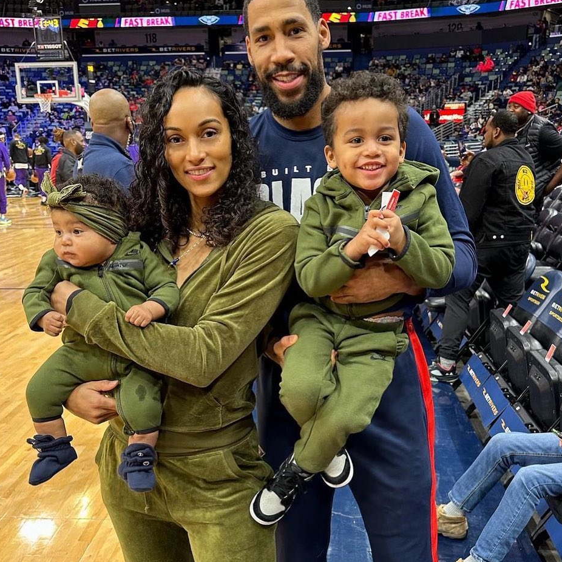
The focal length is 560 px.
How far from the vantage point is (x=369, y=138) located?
4.00ft

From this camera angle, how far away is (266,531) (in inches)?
47.8

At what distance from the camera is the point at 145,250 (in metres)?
1.26

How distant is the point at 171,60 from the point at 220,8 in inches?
141

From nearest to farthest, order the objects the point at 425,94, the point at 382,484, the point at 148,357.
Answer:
the point at 148,357
the point at 382,484
the point at 425,94

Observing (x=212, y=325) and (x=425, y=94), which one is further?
(x=425, y=94)

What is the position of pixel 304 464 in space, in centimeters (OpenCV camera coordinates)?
(5, 39, 121)

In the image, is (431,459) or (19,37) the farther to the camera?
(19,37)

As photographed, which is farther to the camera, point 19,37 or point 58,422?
point 19,37

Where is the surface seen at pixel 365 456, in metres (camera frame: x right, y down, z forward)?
(0.20, 0.42, 1.34)

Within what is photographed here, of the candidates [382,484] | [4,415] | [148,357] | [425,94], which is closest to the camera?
[148,357]

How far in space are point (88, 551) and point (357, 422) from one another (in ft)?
5.72

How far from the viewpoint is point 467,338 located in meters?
4.22

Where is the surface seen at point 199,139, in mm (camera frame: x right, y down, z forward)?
(-173, -300, 1190)

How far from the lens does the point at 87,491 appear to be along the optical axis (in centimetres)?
279

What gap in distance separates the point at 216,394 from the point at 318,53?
88 centimetres

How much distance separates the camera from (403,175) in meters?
1.25

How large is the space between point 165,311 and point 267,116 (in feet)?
2.28

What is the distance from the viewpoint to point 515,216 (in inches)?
141

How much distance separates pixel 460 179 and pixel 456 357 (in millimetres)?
2153

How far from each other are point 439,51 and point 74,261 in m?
26.7

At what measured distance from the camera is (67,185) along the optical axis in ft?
4.16

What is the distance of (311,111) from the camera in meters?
1.45
